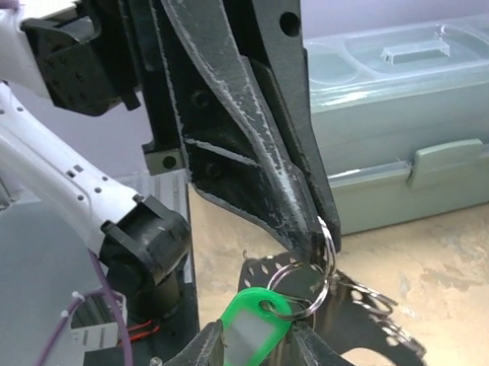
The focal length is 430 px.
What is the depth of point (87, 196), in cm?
41.7
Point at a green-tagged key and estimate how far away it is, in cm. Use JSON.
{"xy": [256, 329], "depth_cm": 14.5}
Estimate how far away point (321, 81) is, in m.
0.485
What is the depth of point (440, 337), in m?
0.484
